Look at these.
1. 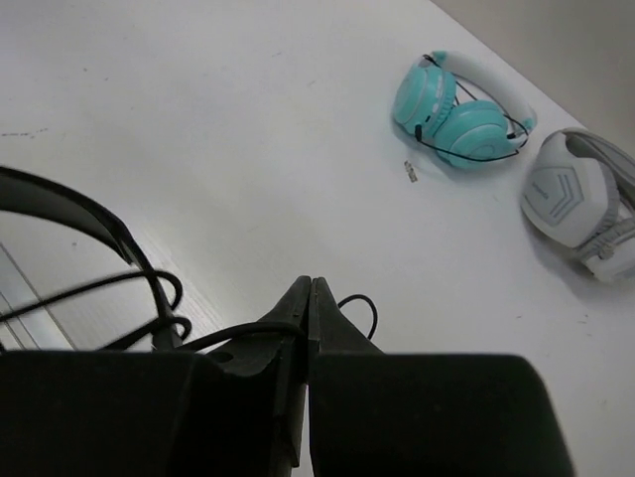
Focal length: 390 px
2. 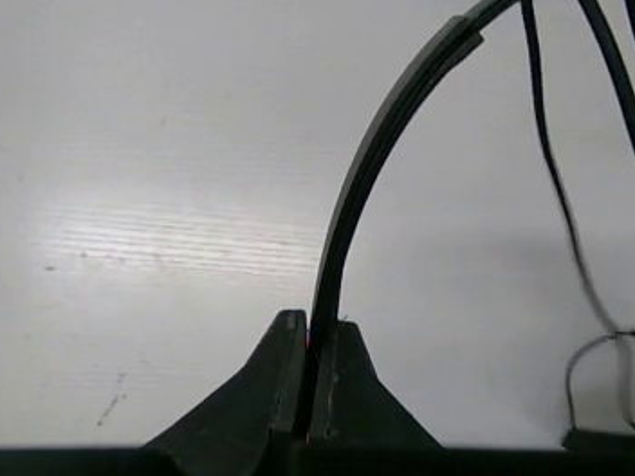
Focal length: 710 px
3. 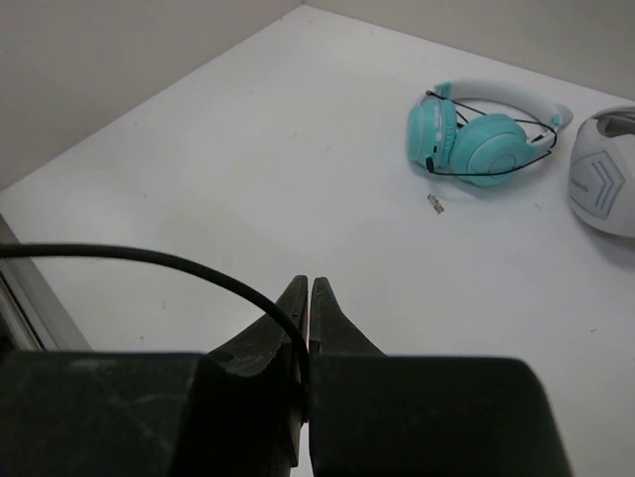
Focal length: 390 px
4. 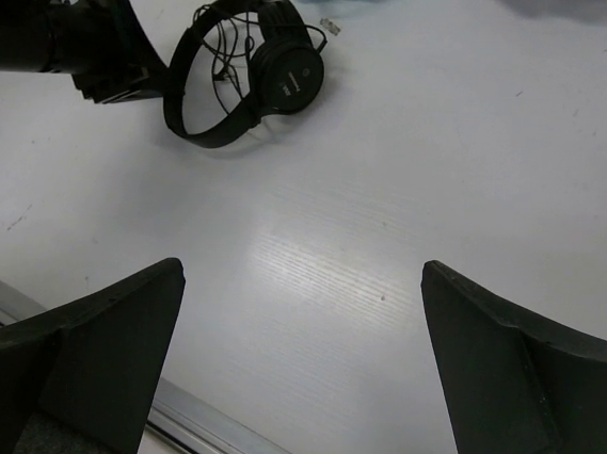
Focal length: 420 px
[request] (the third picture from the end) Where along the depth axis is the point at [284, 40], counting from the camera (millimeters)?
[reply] 519
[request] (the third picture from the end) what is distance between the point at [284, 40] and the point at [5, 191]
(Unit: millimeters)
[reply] 225
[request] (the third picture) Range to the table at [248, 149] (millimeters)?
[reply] 574
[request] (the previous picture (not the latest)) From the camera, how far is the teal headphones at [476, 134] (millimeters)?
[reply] 427
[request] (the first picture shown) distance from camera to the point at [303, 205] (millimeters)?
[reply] 421
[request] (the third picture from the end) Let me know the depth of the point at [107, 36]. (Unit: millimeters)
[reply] 520
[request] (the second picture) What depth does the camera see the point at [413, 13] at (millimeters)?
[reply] 520
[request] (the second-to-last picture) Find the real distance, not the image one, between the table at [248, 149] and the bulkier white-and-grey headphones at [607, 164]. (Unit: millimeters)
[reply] 439
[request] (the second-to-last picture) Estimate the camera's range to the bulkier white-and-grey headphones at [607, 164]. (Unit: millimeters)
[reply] 364
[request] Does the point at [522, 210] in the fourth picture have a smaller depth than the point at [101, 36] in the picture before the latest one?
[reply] Yes.
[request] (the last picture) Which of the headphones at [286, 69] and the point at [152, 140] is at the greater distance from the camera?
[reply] point at [152, 140]
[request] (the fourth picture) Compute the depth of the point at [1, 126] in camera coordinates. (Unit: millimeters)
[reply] 560
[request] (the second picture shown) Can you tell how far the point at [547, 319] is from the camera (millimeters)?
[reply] 498
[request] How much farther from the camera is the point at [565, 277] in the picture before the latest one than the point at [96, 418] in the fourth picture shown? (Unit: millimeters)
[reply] 295
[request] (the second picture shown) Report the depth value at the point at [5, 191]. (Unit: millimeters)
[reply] 510
